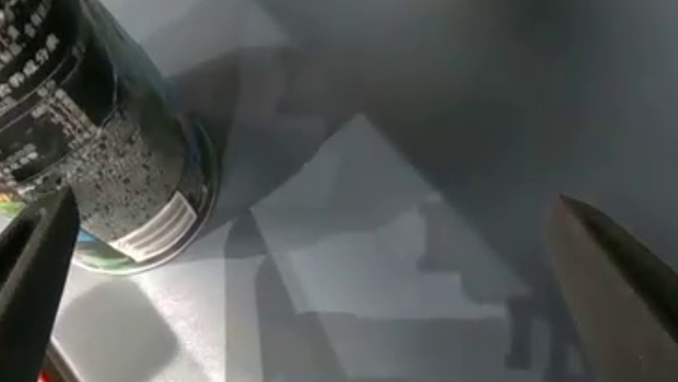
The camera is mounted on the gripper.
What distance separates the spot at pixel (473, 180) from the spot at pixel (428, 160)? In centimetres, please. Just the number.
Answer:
1.8
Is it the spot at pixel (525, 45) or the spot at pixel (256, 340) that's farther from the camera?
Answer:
spot at pixel (525, 45)
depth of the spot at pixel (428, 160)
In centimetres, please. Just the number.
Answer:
23.9
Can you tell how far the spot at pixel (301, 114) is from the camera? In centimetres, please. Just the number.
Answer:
24.4
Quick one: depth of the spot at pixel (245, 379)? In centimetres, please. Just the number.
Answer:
21.0
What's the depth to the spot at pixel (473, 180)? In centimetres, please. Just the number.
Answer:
23.8
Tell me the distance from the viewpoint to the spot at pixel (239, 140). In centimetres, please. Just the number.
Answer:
23.9
